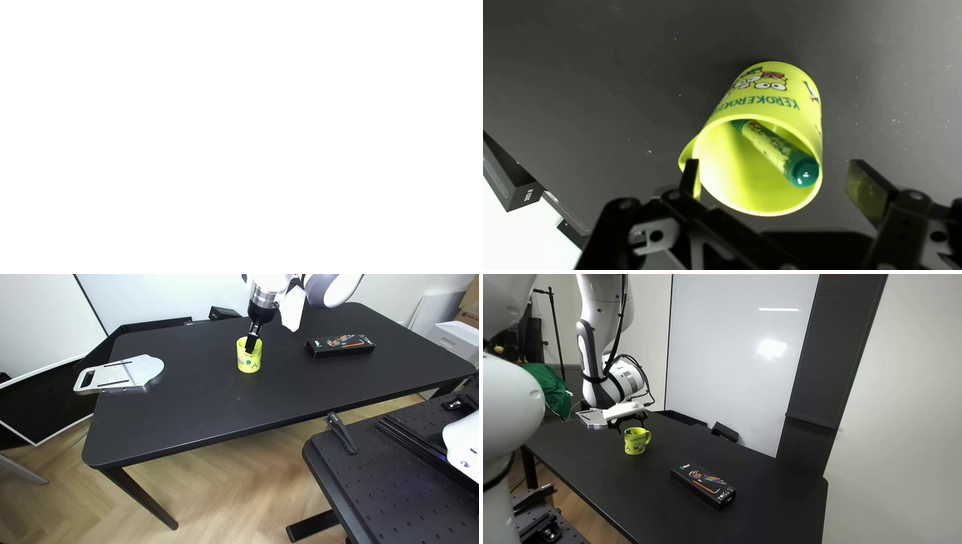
Query: Depth estimate for the green marker @ (770, 148), please. (Unit: cm) Answer in JSON.
Result: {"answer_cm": 18.4}
Query: which is deeper the spot at (843, 120) or the spot at (907, 34)
Answer in JSON.
Result: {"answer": "spot at (843, 120)"}
Query: Which one's further back, the spot at (635, 194) or the spot at (907, 69)? Answer in JSON.
Result: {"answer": "spot at (635, 194)"}
Query: Looking at this photo, would you say the spot at (860, 191) is nearer to the camera than the spot at (722, 37)? Answer in JSON.
Result: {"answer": true}
Query: the camera and the spot at (879, 198) more than 30 centimetres apart? Answer in JSON.
Result: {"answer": false}
Query: Quick check: how far is the spot at (879, 198) from the green marker @ (770, 148) in cm? Answer in JSON.
Result: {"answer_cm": 7.2}
Query: how far is the spot at (860, 191) from the spot at (907, 34) in real life
(Unit: cm) Answer in JSON.
Result: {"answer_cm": 12.9}
Query: What is the direct line distance between the spot at (635, 194) and the spot at (907, 69) in cm? Answer in JSON.
Result: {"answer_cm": 35.8}
